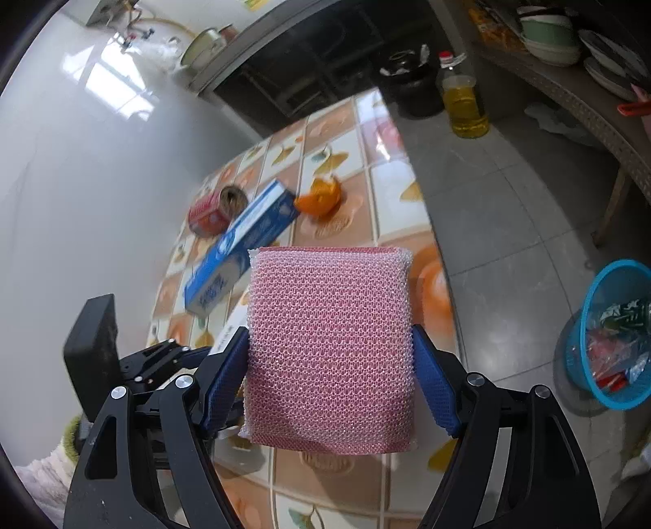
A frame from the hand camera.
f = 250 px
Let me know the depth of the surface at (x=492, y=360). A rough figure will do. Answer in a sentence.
The surface at (x=492, y=360) appears at a camera distance of 18 inches.
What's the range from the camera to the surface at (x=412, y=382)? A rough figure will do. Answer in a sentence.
The camera sees the surface at (x=412, y=382) at a depth of 4 inches.
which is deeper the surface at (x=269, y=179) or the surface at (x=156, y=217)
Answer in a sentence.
Of the surface at (x=269, y=179) and the surface at (x=156, y=217), the more distant from the viewpoint is the surface at (x=156, y=217).
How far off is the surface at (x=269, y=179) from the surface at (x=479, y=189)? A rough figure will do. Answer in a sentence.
As the crow flies, the surface at (x=479, y=189) to the surface at (x=269, y=179) is 25 inches.
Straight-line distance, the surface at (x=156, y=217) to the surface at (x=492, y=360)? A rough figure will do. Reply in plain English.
Straight-line distance, the surface at (x=156, y=217) to the surface at (x=492, y=360): 37 inches.
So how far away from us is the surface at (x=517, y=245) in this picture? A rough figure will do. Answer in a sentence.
The picture puts the surface at (x=517, y=245) at a depth of 21 inches.
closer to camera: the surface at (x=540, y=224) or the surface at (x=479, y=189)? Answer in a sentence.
The nearer to the camera, of the surface at (x=540, y=224) and the surface at (x=479, y=189), is the surface at (x=540, y=224).
